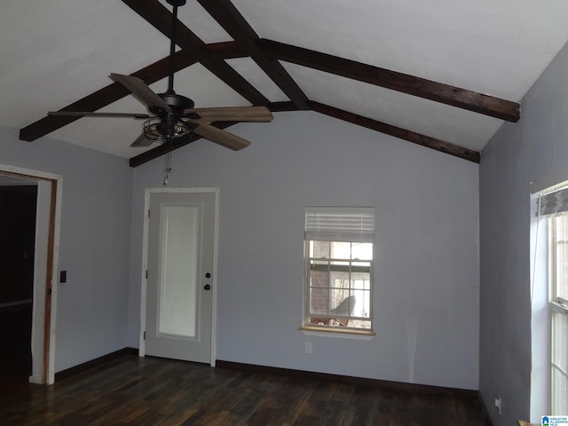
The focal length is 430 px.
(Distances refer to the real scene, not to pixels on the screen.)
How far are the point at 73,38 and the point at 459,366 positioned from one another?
171 inches

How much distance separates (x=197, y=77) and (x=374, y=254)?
2.48 m

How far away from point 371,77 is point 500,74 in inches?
33.4

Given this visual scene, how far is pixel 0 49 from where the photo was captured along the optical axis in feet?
9.40

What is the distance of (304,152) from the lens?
4824 millimetres

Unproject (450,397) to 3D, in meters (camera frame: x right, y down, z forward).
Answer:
(1.62, 1.80, 4.21)

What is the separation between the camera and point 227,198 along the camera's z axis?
16.6 feet

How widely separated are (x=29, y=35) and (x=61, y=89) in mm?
744

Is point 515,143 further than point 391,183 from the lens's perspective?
No

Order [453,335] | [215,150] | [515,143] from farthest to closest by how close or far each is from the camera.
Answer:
[215,150], [453,335], [515,143]

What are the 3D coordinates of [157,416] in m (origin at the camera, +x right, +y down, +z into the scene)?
(-1.06, 1.71, 3.63)

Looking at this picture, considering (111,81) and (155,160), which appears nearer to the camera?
(111,81)

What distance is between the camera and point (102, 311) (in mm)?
5004

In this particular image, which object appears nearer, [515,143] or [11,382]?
[515,143]

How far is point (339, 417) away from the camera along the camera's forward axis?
3701mm

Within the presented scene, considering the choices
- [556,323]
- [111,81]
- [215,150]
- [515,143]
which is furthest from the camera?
[215,150]

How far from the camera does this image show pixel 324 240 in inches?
184

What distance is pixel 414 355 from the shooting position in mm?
4363

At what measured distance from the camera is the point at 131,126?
15.1 feet

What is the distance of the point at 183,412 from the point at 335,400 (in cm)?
139

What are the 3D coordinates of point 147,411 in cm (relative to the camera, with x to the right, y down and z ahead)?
(-118, 171, 373)

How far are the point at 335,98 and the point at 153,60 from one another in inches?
65.5

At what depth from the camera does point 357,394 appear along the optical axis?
4242 mm
